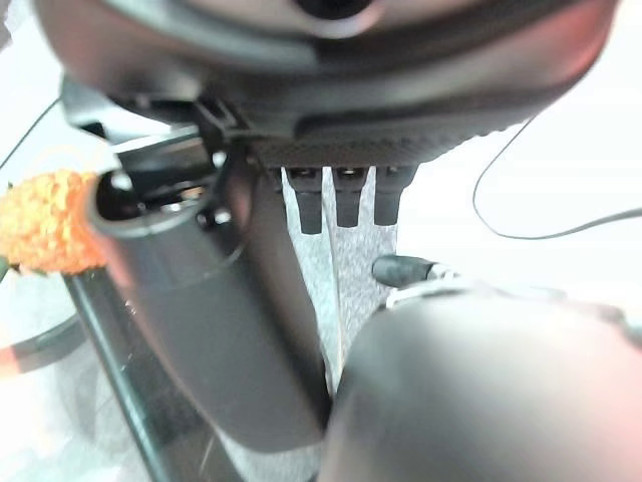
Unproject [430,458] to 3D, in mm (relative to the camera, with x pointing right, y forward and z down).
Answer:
(32, 87, 60)

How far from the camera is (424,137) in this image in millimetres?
57

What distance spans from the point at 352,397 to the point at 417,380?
2.4cm

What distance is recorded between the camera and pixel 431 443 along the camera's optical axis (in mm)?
90

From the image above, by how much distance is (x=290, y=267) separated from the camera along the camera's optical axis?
64mm

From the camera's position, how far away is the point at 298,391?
0.072 meters

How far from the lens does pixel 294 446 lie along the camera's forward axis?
8.6 cm

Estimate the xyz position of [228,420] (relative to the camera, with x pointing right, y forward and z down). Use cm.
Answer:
(-2.2, 7.2, 4.0)

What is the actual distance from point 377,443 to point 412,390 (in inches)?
0.90

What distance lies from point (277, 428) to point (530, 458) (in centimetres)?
6.9

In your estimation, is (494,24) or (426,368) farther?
(426,368)

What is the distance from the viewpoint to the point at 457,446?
0.292 feet

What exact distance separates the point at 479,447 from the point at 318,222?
0.113 m

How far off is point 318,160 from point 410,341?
0.080m

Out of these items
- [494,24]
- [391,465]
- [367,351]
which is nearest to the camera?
[494,24]

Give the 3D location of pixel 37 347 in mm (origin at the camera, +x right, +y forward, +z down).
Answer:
(-343, 367, 119)

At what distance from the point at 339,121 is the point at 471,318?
0.098 m

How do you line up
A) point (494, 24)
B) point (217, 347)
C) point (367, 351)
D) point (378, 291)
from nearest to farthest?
1. point (494, 24)
2. point (217, 347)
3. point (367, 351)
4. point (378, 291)

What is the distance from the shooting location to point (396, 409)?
0.326 ft

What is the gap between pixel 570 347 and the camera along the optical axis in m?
0.116

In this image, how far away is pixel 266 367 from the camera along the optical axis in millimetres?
64

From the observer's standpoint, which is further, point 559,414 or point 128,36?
point 559,414

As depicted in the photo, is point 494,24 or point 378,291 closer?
point 494,24
